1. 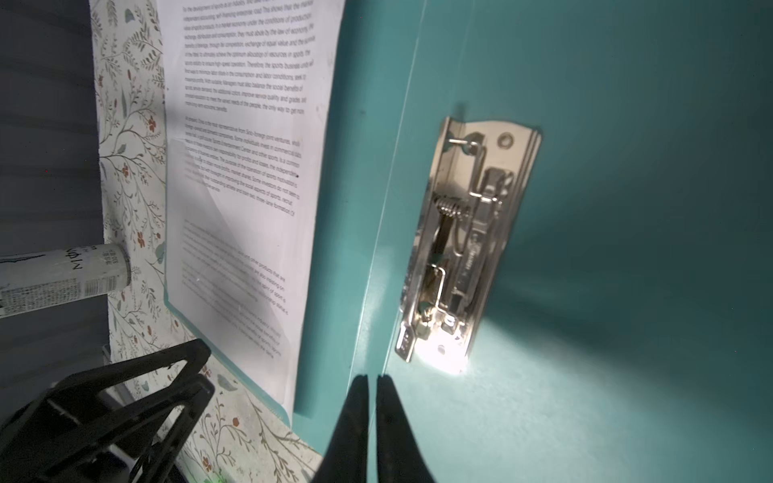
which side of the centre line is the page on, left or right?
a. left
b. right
a
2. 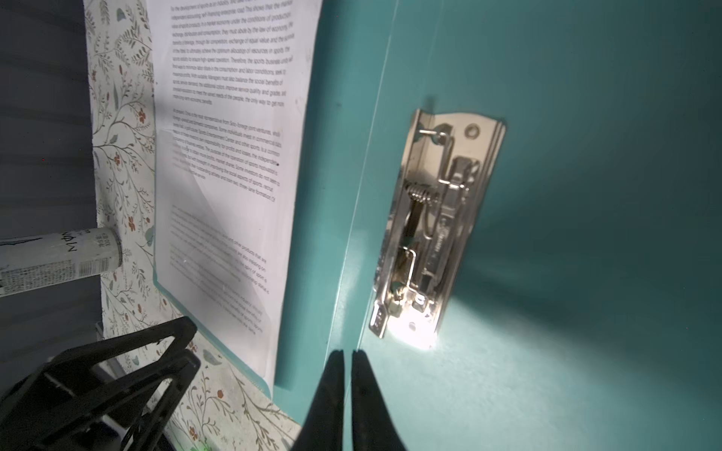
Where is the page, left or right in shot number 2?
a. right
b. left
b
